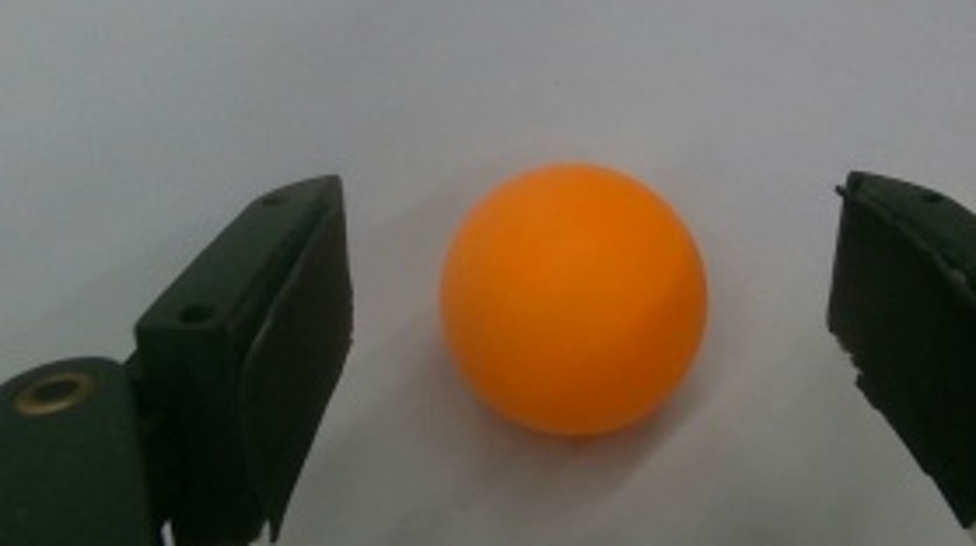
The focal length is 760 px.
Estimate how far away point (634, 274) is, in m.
0.102
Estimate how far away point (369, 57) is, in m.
0.161
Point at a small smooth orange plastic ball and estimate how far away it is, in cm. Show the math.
Location: (571, 281)
Edges: (573, 166), (573, 432)
Apparent size = 432 - 166 = 266 px
True size ≈ 3.8 cm
Depth = focal length · true size / apparent size = 760 · 3.8 / 266 = 10.9 cm
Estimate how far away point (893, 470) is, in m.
0.125
